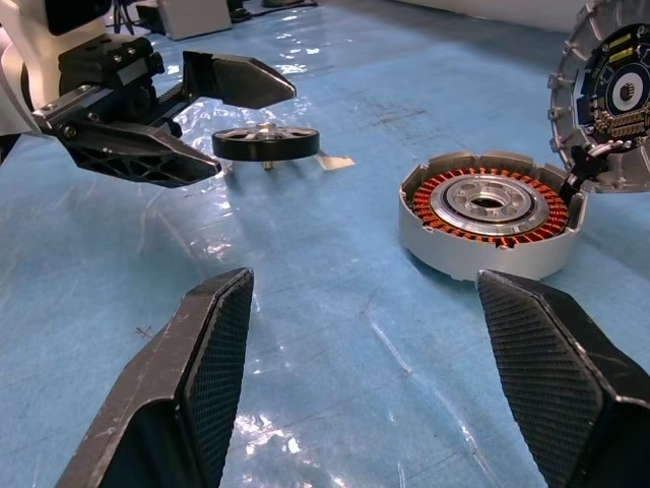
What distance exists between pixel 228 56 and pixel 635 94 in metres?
0.200

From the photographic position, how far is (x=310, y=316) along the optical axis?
19.8 centimetres

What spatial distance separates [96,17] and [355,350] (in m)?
0.209

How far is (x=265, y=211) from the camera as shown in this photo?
10.79 inches

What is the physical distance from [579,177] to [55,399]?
26.8cm

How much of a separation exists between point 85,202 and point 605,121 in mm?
341

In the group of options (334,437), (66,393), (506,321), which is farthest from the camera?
(66,393)

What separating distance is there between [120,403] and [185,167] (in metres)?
0.123

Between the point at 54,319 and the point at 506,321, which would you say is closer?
the point at 506,321

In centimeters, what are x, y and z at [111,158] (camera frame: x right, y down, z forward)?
(-9.0, -3.8, 17.2)

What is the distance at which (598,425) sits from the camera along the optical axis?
0.197 ft

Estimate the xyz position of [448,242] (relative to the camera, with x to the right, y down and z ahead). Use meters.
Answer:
(0.060, -0.001, 0.188)

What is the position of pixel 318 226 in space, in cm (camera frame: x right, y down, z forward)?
(-0.1, -1.2, 25.5)

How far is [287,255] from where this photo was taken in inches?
9.29

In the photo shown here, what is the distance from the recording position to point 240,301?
0.092m

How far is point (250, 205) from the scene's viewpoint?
0.283 meters

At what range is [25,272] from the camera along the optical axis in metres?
0.246

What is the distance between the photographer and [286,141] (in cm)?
28.4

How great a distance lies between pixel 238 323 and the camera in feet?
0.291

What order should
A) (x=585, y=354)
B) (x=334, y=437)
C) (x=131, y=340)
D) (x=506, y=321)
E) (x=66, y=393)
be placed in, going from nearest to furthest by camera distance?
(x=585, y=354) < (x=506, y=321) < (x=334, y=437) < (x=66, y=393) < (x=131, y=340)

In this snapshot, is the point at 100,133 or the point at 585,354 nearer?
the point at 585,354

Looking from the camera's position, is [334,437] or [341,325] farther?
[341,325]

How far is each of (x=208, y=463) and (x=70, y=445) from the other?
12.5cm
